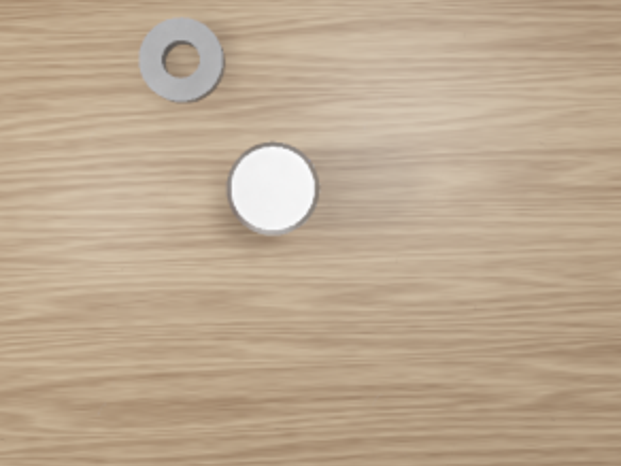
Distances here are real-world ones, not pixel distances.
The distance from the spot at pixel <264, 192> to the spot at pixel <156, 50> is 0.19 m.
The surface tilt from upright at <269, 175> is 90°.
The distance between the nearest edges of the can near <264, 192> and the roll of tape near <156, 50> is 0.07 m.
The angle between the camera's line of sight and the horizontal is 87°.
